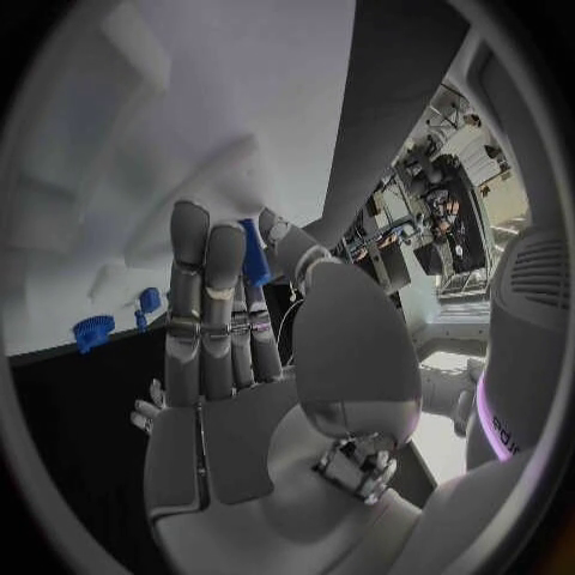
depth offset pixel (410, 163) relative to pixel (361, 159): 1429 mm.
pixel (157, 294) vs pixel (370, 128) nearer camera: Pixel (370, 128).
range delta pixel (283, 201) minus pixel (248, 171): 53 mm.
